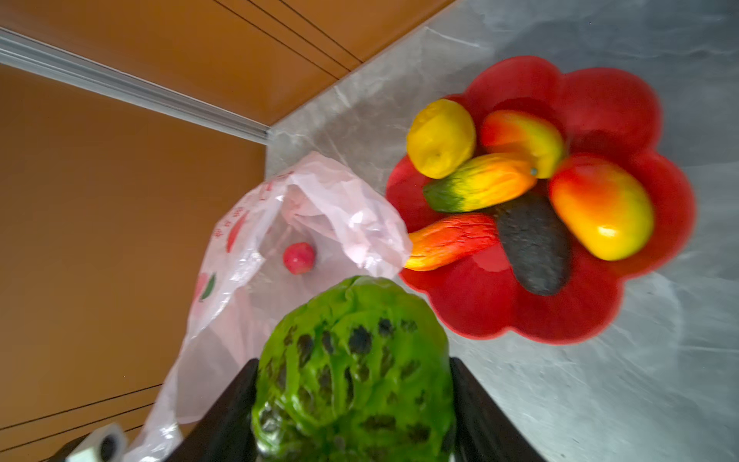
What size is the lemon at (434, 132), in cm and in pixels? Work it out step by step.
Actual span ≈ 7.0 cm
Edge pixels: (419, 112), (460, 164)
Apparent span = √((460 − 419)² + (164 − 112)²) = 66 px
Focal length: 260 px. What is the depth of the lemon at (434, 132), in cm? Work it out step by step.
Depth = focal length × actual span / apparent span = 260 × 7.0 / 66 = 27.6 cm
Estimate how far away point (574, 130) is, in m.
0.235
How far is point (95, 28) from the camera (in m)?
0.445
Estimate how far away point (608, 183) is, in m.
0.186
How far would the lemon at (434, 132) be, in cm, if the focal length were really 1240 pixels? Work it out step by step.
Depth = focal length × actual span / apparent span = 1240 × 7.0 / 66 = 131.5 cm
